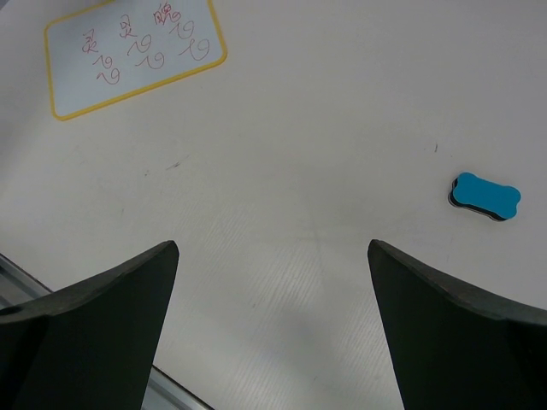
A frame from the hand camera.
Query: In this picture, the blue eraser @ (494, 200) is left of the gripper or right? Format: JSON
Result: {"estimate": "right"}
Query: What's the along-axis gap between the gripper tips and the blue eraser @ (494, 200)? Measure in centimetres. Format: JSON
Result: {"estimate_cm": 17.4}
